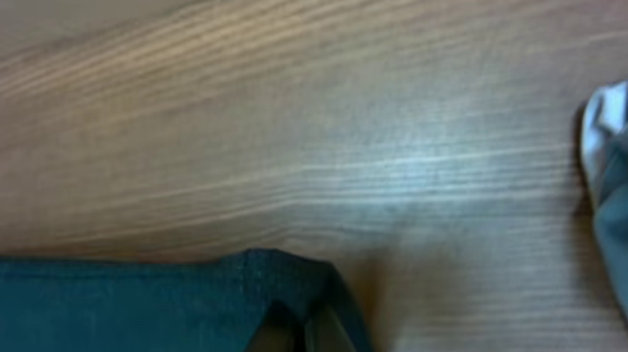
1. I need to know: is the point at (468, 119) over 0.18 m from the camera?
Yes.
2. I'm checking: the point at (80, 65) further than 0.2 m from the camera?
Yes.
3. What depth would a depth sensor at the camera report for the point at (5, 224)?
0.310 m.
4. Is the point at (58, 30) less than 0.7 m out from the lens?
Yes.
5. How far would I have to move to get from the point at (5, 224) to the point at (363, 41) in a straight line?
0.299 m.
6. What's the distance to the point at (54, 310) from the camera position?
0.284 m.
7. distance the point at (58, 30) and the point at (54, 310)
0.206 m.
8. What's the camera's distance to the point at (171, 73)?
0.289 m.
